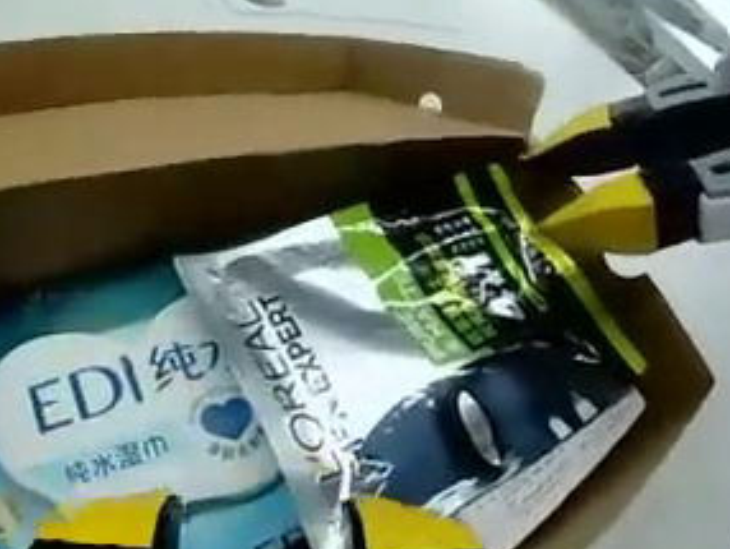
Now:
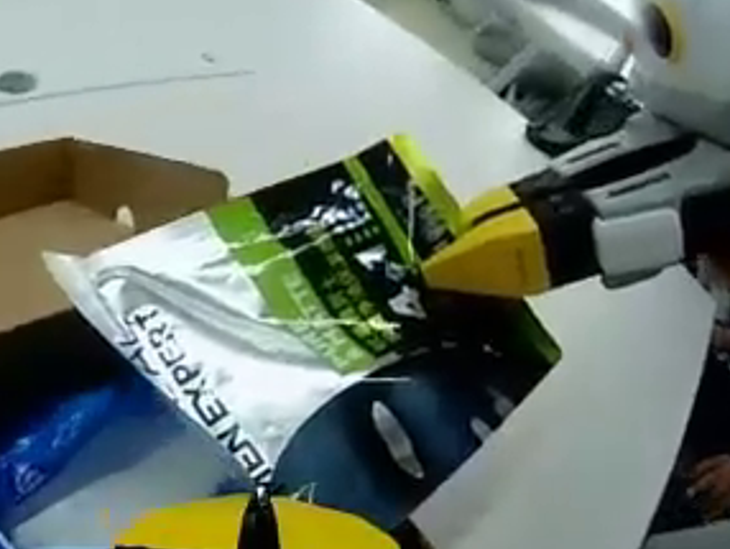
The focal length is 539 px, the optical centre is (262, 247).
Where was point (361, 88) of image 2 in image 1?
[544, 61]
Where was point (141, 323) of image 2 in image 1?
moved
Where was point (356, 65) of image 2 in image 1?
[536, 42]
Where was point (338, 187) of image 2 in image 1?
moved
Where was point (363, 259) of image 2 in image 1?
moved
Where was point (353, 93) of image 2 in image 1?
[539, 64]
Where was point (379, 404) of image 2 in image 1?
moved
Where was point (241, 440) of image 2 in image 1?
moved
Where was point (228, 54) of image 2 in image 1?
[434, 12]
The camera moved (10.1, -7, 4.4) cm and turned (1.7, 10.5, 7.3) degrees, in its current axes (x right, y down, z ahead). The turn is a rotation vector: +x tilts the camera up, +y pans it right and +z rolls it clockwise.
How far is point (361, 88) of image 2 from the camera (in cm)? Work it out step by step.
Match in image 1: (544, 61)
Lens distortion: too large to triangulate
Depth by eye ≈ 62.3 cm
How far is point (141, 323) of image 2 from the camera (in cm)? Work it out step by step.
Match in image 1: it moved, so can't triangulate
Depth by eye ≈ 15.3 cm
